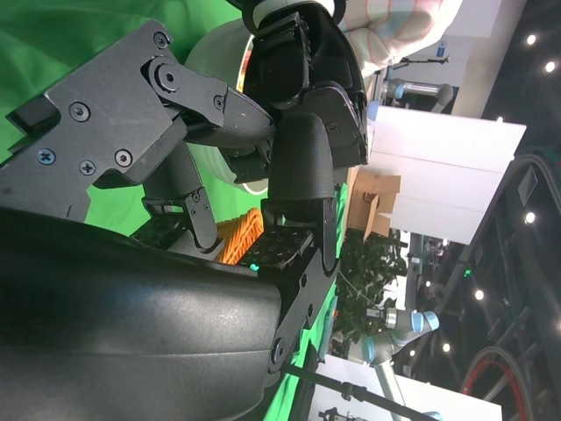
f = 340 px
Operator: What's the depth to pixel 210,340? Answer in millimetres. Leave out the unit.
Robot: 84
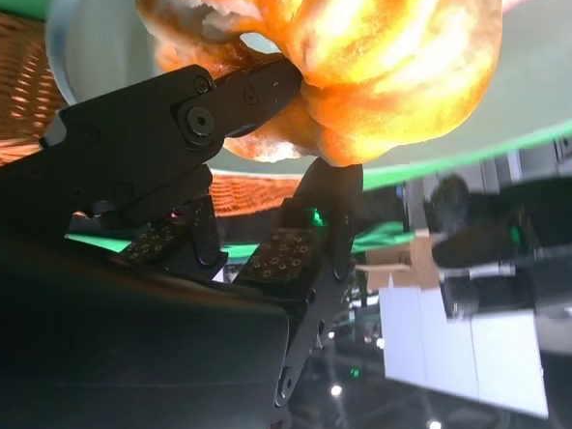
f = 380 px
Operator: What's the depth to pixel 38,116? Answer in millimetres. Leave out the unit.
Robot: 180
